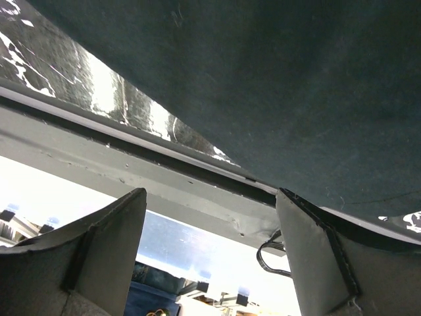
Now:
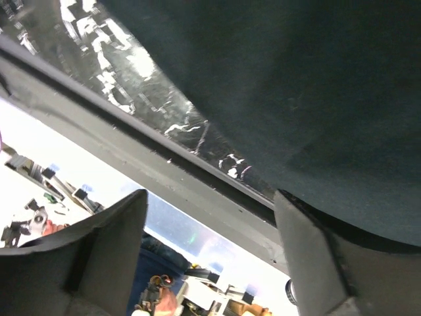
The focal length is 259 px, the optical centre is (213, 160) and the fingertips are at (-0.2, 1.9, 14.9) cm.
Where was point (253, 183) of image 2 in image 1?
[187, 140]
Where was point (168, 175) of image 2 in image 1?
[114, 165]
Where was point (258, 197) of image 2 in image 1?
[201, 163]
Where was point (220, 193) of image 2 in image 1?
[165, 168]
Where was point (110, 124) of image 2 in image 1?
[39, 120]
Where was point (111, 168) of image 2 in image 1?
[60, 179]
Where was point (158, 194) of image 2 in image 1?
[114, 195]
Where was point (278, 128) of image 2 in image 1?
[178, 55]
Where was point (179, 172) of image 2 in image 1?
[122, 156]
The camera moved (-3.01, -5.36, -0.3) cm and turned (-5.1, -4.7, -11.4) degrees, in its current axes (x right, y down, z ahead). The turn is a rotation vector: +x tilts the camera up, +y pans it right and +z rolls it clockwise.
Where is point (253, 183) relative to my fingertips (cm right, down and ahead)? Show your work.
Match in image 1: (187, 140)
Lens distortion: small
Corrected for the turn = (187, 140) rotated by (5.1, 4.7, 11.4) degrees = (215, 114)
Parallax in y = 114 - 183 = -69 px
Pixels from centre = 114 - 160 = -46 px
Depth = (focal length * move down - pixels from centre * move ahead) / parallax = (259 * (-5.36) - (-46) * (-0.3)) / (-69) = (-1388.24 - 13.8) / (-69) = -1402.04 / (-69) = 20.3 cm
Right of the camera = (x - centre x) * depth / focal length = (253 - 213) * 20.3 / 259 = 3.1 cm
Down from the camera = (y - centre y) * depth / focal length = (183 - 160) * 20.3 / 259 = 1.8 cm
Offset = (right, down, depth) - fingertips = (3.1, 1.8, 20.3) - (-0.2, 1.9, 14.9) = (3.3, -0.1, 5.4) cm
Between the fingers? no
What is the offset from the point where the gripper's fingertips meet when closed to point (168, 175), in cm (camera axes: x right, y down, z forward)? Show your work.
Match in image 1: (114, 165)
Lens distortion: small
Corrected for the turn = (114, 165) rotated by (5.1, 4.7, 11.4) degrees = (140, 125)
Parallax in y = 125 - 175 = -50 px
Pixels from centre = 125 - 160 = -35 px
Depth = (focal length * move down - pixels from centre * move ahead) / parallax = (259 * (-5.36) - (-35) * (-0.3)) / (-50) = (-1388.24 - 10.5) / (-50) = -1398.74 / (-50) = 28.0 cm
Right of the camera = (x - centre x) * depth / focal length = (168 - 213) * 28.0 / 259 = -4.9 cm
Down from the camera = (y - centre y) * depth / focal length = (175 - 160) * 28.0 / 259 = 1.6 cm
Offset = (right, down, depth) - fingertips = (-4.9, 1.6, 28.0) - (-0.2, 1.9, 14.9) = (-4.7, -0.3, 13.1) cm
Between the fingers? no
